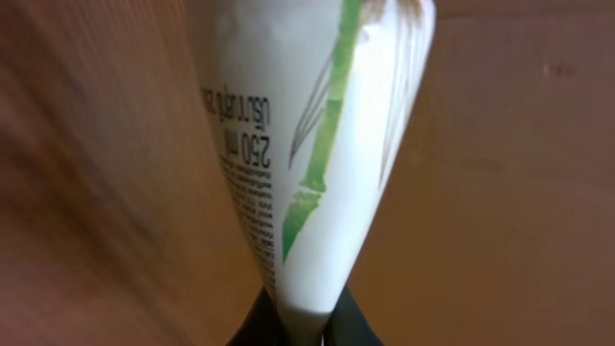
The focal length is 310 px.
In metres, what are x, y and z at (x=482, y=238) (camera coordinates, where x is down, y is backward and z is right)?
(0.082, -0.376, 0.216)

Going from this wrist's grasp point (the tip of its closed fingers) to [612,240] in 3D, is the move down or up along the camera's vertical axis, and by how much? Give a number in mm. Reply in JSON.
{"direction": "down", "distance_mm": 32}

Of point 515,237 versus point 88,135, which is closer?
point 88,135

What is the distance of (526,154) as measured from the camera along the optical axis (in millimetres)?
309

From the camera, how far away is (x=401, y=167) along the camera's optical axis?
0.396 metres

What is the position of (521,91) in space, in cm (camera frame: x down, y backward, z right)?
(-7.4, -28.8, 20.2)

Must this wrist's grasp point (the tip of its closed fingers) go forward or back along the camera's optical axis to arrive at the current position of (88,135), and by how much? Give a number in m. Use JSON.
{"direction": "forward", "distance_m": 0.081}

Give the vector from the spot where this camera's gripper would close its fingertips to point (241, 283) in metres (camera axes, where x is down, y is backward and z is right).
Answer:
(0.079, -0.224, -0.064)

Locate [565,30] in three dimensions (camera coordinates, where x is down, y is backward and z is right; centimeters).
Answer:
(-11.6, -25.3, 21.3)

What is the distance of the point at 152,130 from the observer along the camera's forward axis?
20.5cm

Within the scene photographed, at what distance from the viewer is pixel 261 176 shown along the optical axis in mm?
67

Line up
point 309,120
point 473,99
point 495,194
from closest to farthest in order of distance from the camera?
point 309,120, point 473,99, point 495,194

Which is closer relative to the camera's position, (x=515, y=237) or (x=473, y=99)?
(x=473, y=99)

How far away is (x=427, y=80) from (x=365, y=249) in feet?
0.915

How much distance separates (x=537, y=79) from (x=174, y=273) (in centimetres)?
35.5

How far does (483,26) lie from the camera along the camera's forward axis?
0.281m

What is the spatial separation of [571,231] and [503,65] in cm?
18.5

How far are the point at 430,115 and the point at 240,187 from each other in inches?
12.69

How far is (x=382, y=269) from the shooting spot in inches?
19.46

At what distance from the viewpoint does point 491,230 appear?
1.196ft

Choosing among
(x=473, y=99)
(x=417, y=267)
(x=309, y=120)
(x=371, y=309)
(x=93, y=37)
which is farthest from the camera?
(x=371, y=309)

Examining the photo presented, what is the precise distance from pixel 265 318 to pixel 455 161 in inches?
13.47

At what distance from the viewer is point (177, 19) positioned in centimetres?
20.4

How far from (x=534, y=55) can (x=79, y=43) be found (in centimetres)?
34.0

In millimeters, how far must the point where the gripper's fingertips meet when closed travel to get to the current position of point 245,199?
40

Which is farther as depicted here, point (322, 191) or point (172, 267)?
point (172, 267)

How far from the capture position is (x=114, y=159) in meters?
0.191
